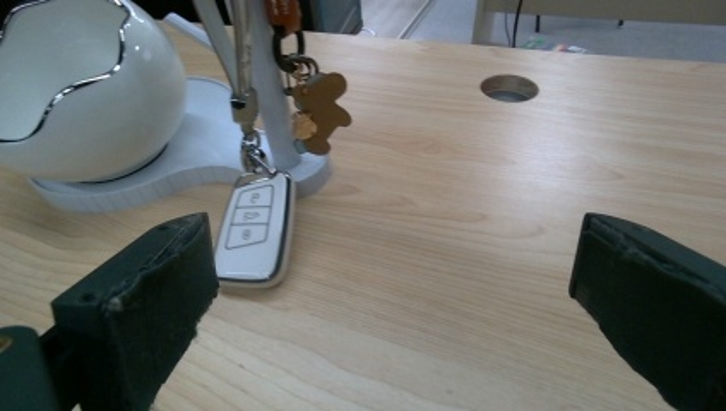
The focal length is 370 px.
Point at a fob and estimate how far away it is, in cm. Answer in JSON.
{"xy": [255, 233], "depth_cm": 20.1}
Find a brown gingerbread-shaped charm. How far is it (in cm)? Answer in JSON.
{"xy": [315, 93], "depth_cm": 22.1}
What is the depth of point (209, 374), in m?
0.173
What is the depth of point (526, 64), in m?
0.357
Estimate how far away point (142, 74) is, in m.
0.219
